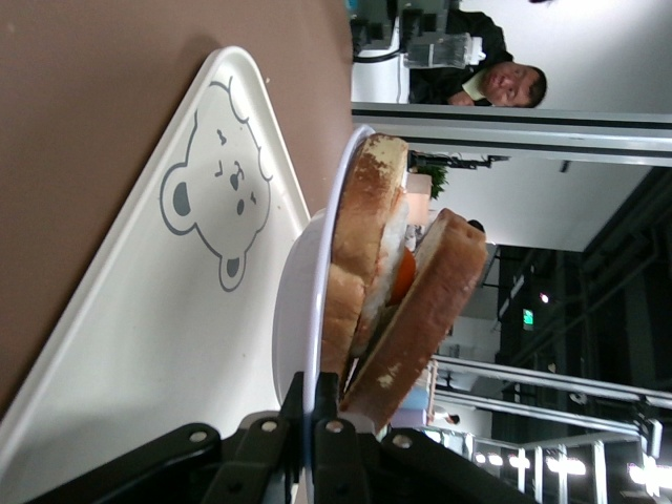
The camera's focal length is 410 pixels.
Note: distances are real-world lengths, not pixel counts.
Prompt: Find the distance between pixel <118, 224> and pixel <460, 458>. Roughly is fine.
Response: Roughly 0.15 m in a straight line.

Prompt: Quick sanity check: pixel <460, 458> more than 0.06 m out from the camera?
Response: Yes.

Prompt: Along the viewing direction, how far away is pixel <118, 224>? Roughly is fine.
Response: Roughly 0.17 m.

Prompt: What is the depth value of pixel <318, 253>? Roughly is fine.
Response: Close to 0.15 m.

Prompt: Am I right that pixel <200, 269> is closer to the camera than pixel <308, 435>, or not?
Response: No.

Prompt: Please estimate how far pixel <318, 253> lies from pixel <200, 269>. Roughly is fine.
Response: Straight line: 0.11 m.

